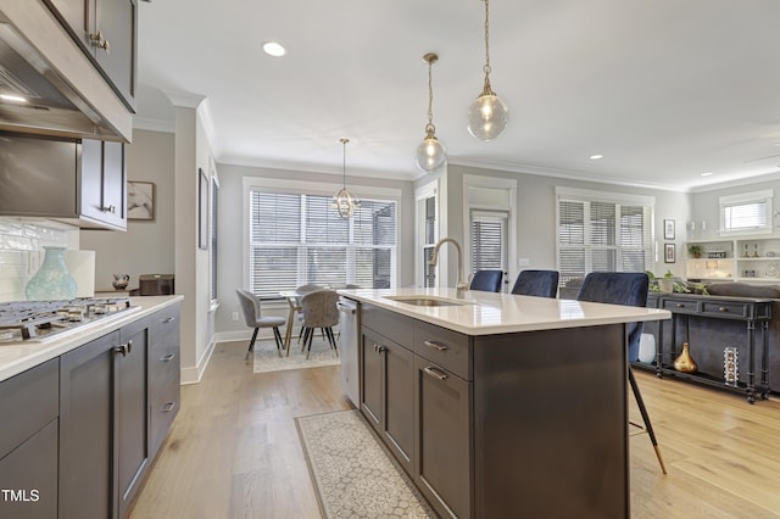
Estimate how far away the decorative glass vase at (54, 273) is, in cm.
183.8
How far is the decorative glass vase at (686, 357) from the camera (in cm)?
327.1
